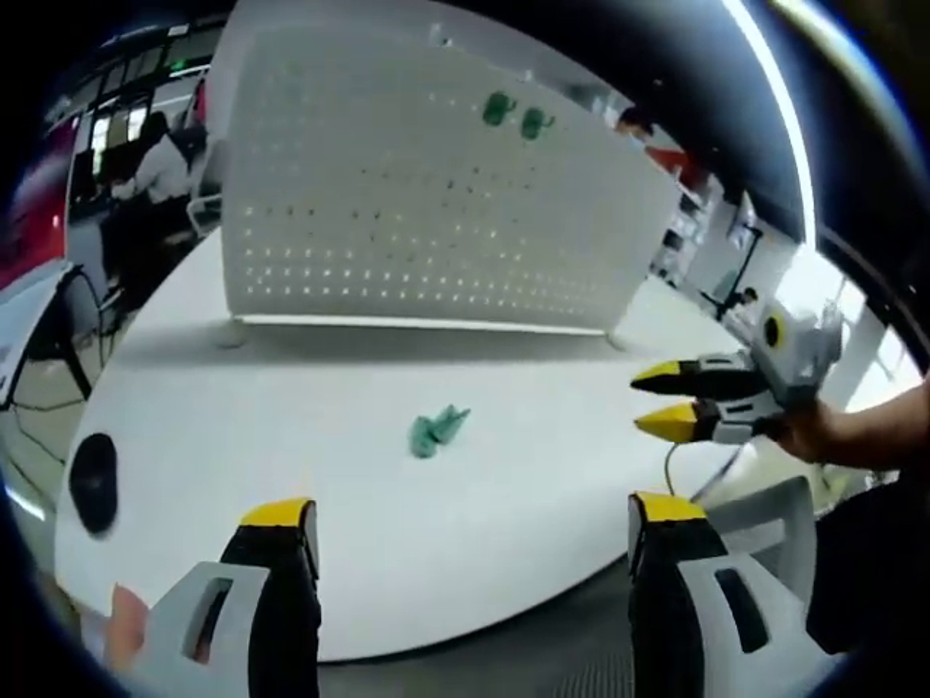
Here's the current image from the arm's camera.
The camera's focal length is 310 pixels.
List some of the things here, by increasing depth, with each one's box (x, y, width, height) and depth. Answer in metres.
green plastic hook: [482, 92, 35, 35]; 0.272 m
green plastic hook: [410, 417, 27, 43]; 0.279 m
white pegboard: [222, 26, 457, 304]; 0.287 m
green plastic hook: [522, 108, 33, 33]; 0.296 m
green plastic hook: [430, 406, 41, 39]; 0.310 m

